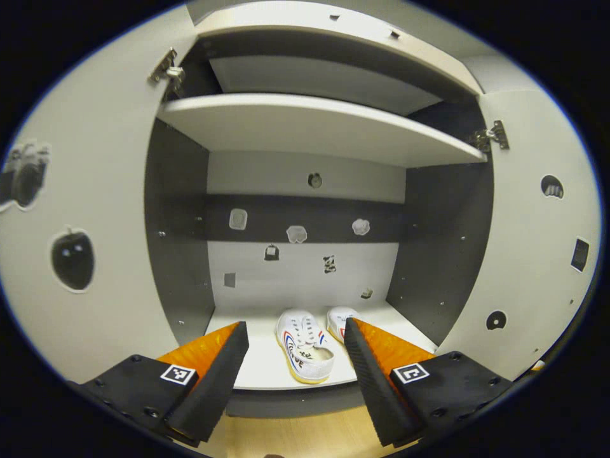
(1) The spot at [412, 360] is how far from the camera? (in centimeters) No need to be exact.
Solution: 8
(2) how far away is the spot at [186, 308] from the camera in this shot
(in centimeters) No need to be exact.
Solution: 28
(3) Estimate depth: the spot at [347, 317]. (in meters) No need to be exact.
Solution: 0.43
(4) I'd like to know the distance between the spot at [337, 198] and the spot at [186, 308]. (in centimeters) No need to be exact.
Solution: 41
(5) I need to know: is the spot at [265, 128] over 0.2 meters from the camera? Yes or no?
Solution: yes
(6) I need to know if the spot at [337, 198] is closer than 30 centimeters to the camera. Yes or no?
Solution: no
